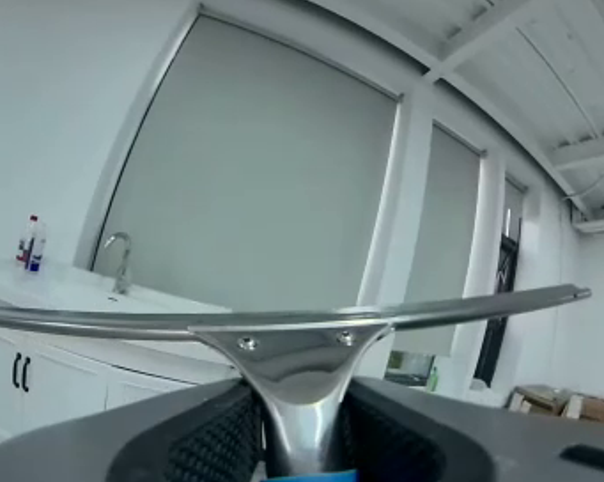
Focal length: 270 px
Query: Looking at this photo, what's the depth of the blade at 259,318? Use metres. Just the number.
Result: 0.112
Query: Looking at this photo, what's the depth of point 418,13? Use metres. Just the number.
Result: 1.483
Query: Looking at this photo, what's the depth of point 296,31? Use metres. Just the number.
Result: 1.592
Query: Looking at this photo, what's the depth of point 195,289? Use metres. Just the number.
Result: 1.409
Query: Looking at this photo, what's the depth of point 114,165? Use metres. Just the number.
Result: 1.225
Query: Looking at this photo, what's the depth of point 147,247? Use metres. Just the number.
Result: 1.334
